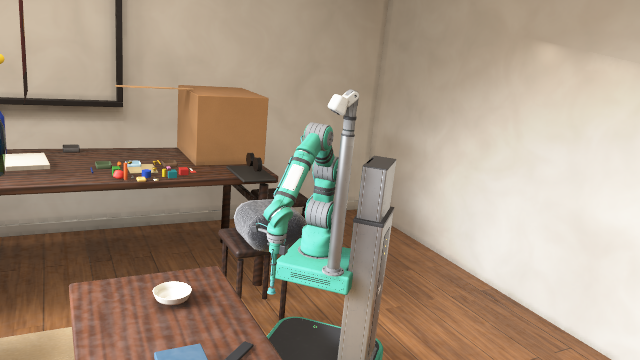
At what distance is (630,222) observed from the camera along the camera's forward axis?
285.5 centimetres

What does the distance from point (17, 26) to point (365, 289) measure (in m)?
3.09

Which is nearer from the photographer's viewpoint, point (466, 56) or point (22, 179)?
point (22, 179)

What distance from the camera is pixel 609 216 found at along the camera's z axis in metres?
2.96

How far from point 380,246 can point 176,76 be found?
273.6 centimetres

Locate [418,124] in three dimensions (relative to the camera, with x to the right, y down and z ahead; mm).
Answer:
(867, -489, 4470)

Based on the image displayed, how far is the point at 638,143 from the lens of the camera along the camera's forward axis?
2798 millimetres

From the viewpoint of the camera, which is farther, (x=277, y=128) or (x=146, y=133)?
(x=277, y=128)

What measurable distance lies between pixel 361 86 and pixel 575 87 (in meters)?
2.17

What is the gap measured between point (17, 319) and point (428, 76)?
11.265 ft

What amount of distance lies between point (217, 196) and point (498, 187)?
2.38 m

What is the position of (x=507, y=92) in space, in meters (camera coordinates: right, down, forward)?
(1.324, -0.618, 3.586)

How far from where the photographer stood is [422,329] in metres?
3.11

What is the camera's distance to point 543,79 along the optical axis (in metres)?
3.32

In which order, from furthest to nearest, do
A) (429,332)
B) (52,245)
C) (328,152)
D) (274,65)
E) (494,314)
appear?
(274,65) → (52,245) → (494,314) → (429,332) → (328,152)

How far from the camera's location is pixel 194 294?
7.391 feet

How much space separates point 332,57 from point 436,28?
98.1 centimetres

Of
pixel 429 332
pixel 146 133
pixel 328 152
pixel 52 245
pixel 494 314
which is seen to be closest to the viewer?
pixel 328 152

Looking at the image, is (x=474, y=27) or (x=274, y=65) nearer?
(x=474, y=27)

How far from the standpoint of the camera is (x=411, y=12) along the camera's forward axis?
449.4 cm

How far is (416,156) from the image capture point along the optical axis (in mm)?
4512

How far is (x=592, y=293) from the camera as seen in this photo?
3075 mm

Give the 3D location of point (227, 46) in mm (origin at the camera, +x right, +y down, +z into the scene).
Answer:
(-768, -1108, 4216)
